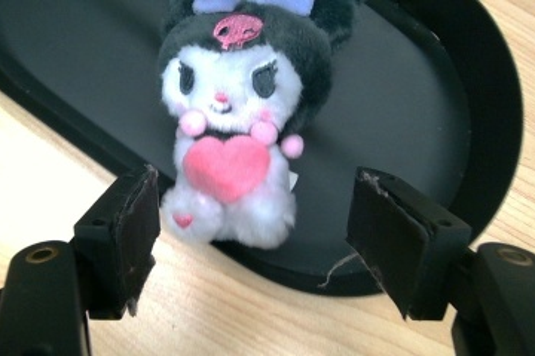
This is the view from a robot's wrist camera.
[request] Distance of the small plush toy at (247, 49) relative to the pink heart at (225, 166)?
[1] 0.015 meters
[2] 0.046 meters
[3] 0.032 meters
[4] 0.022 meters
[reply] 2
